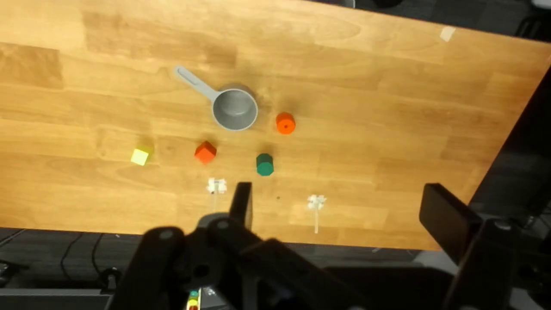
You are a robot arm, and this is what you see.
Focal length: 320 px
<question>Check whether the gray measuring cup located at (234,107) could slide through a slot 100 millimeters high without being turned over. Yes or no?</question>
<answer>Yes</answer>
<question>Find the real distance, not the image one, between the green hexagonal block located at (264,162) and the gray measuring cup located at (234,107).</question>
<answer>134 millimeters</answer>
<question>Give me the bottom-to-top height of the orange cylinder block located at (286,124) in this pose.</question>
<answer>42 millimeters</answer>
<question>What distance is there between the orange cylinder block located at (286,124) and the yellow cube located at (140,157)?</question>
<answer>313 millimeters</answer>
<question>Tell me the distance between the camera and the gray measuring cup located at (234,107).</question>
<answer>650 millimeters</answer>
